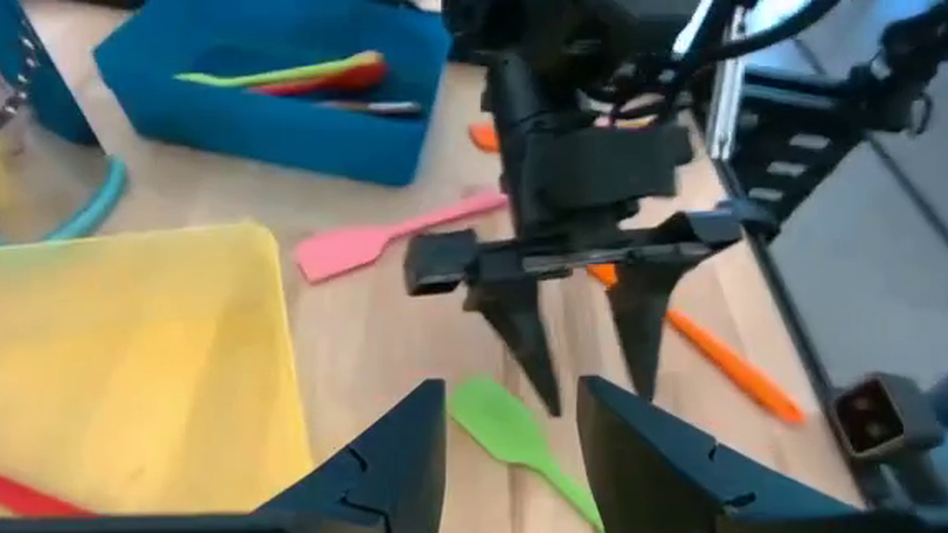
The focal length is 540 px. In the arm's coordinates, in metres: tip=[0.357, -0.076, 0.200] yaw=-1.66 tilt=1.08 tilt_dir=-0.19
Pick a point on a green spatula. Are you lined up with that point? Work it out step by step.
Green spatula: at (492, 415)
Going straight down, the gripper lands: below the image
Gap right in the image: about 0.048 m
Gap up in the image: about 0.108 m
Image right, in the arm's axes = (cos(yaw), sin(yaw)) = (cos(-1.66), sin(-1.66)) = (-0.089, -0.996)
Image up, in the arm's axes = (-sin(yaw), cos(yaw)) = (0.996, -0.089)
Move = gap right * image right + gap up * image up = 0.048 * (-0.089, -0.996) + 0.108 * (0.996, -0.089) = (0.103, -0.057) m
Goal = tip + move = (0.357, -0.076) + (0.103, -0.057) = (0.460, -0.133) m
Length of the move = sqrt(0.103^2 + (-0.057)^2) = 0.118 m
Lined up (within 0.02 m)? 0.118 >= 0.02, so no
